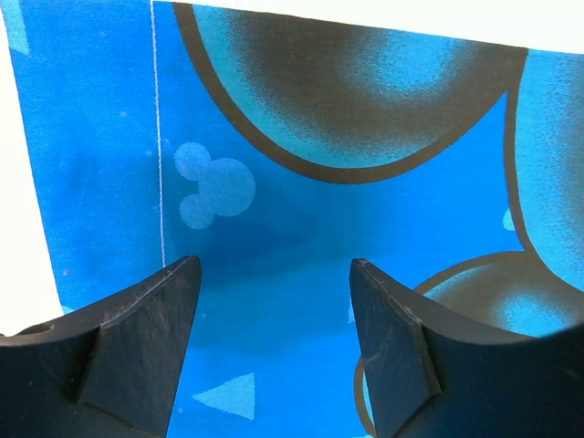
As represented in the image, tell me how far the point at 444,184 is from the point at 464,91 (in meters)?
0.040

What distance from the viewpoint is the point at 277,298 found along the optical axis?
0.172 m

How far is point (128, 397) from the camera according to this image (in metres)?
0.083

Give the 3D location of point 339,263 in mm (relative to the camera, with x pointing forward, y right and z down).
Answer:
(170, 24, 18)

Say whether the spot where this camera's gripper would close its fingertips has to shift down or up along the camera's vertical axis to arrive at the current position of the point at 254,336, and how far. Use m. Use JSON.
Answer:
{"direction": "down", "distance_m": 0.039}

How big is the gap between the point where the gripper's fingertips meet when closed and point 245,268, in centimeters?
1.9

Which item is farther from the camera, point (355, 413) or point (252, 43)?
point (355, 413)

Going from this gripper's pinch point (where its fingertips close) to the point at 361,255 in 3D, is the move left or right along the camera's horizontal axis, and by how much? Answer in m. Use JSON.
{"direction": "right", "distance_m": 0.040}

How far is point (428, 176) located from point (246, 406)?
15.5 cm

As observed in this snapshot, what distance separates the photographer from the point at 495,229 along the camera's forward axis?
177 millimetres

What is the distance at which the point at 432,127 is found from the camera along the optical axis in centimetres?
15.2

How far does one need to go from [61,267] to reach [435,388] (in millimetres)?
148

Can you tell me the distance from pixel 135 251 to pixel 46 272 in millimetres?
38

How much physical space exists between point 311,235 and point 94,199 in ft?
0.298

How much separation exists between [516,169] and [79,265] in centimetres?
20.1

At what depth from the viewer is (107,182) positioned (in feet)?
0.452

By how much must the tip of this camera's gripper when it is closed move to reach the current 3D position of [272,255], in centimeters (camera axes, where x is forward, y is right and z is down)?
(1.2, -0.2, -0.3)

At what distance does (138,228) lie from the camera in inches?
5.76

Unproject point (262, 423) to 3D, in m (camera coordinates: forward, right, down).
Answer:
(0.205, -0.015, 0.115)

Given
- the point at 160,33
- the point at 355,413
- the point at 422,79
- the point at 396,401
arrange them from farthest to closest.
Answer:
1. the point at 355,413
2. the point at 422,79
3. the point at 160,33
4. the point at 396,401

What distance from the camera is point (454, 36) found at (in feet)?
0.459

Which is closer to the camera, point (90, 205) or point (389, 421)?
point (389, 421)

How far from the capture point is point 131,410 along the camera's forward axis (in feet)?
0.280

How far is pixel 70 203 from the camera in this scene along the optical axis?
0.453 ft

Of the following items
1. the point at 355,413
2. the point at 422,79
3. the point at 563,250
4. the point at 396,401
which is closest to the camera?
the point at 396,401

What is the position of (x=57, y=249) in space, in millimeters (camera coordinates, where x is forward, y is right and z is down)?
(145, -94, 10)

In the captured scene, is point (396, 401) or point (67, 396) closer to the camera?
point (67, 396)
